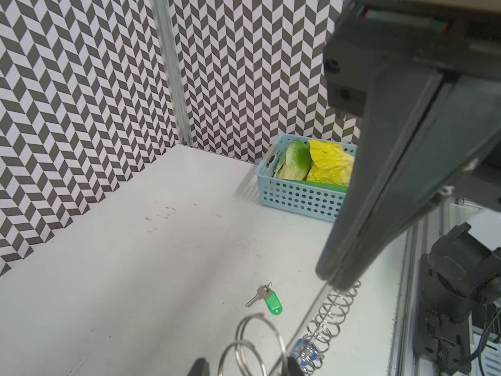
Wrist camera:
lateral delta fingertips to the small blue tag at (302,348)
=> Probably 10.2 centimeters to the right.
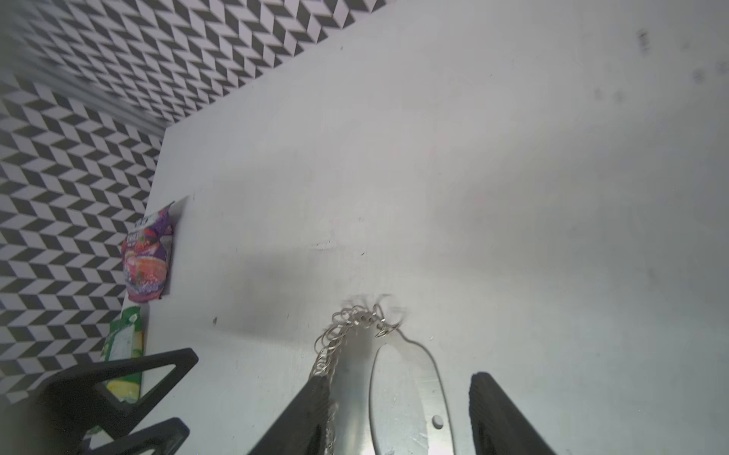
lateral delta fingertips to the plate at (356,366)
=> Probably 2.7 centimeters to the left.
